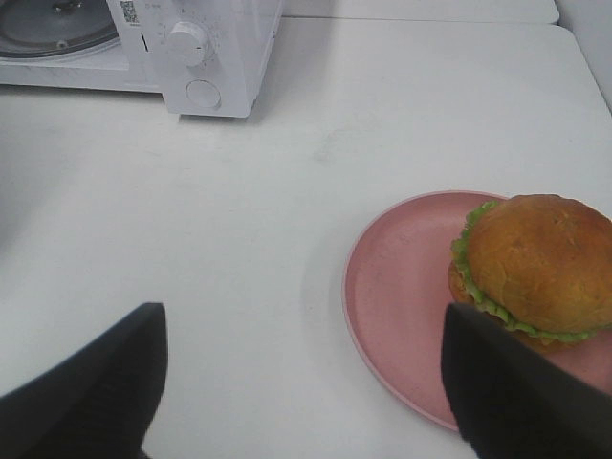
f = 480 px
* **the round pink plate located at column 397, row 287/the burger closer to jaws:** the burger
